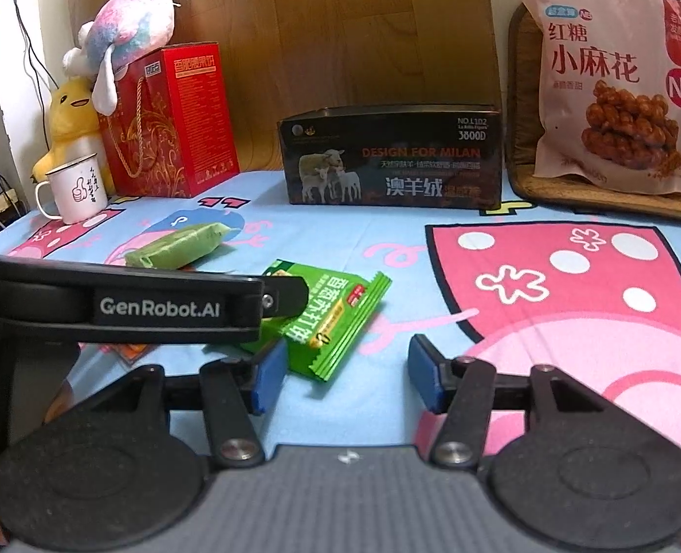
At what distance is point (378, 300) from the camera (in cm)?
18.6

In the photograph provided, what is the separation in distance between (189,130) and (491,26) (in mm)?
381

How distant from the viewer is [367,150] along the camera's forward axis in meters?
0.300

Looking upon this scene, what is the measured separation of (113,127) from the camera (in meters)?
0.432

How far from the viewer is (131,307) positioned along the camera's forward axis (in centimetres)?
8.7

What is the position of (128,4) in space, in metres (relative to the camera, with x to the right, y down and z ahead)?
(-0.284, -0.355, 0.321)

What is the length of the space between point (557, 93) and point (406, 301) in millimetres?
284

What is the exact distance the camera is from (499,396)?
90mm

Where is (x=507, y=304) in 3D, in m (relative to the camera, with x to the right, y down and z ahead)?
(0.089, 0.016, 0.183)

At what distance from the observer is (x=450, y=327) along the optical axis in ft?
0.582

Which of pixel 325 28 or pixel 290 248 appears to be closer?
pixel 290 248

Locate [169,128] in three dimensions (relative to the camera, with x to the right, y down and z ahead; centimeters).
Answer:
(-21.0, -17.9, 38.7)

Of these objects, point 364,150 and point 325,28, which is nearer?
point 364,150

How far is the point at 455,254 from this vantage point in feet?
0.767

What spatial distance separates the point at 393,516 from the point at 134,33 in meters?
0.528

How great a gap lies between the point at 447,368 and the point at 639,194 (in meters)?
0.333

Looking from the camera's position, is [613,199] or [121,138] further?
[121,138]

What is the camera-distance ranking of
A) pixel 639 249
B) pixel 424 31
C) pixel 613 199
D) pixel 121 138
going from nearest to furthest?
pixel 639 249 < pixel 613 199 < pixel 424 31 < pixel 121 138

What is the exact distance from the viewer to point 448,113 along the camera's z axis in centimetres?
26.2

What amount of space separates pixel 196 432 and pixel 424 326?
11.8cm

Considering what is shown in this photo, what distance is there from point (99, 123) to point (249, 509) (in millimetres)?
609

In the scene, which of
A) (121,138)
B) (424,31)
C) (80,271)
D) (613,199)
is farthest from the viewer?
(121,138)

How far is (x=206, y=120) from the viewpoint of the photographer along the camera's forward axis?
0.422 metres
